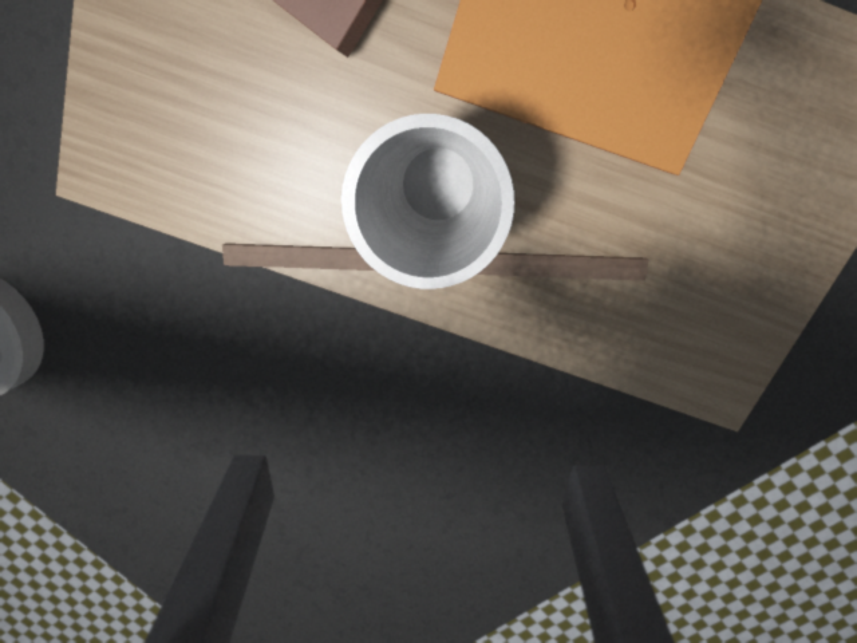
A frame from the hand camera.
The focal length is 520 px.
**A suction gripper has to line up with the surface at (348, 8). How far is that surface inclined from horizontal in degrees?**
1°

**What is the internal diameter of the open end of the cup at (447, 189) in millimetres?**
60 mm

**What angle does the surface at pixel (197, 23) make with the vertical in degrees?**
90°

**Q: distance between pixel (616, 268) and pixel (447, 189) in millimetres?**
110 mm

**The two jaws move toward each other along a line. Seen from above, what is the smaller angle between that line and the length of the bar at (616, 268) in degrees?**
1°

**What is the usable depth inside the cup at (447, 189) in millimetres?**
98 mm

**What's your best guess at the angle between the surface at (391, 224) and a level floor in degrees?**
84°

